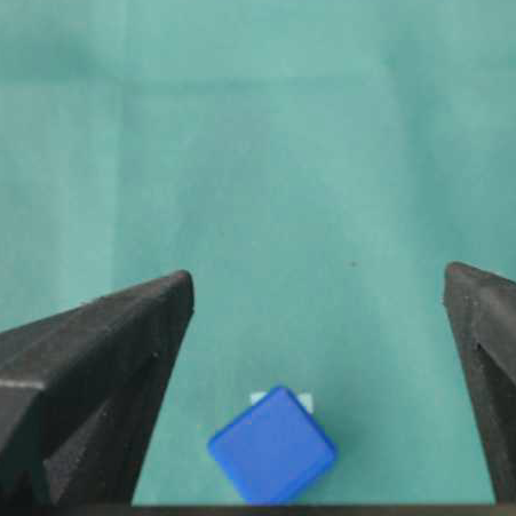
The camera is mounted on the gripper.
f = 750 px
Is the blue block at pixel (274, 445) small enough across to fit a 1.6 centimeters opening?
no
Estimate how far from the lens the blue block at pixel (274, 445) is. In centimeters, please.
Estimated at 28 centimeters.
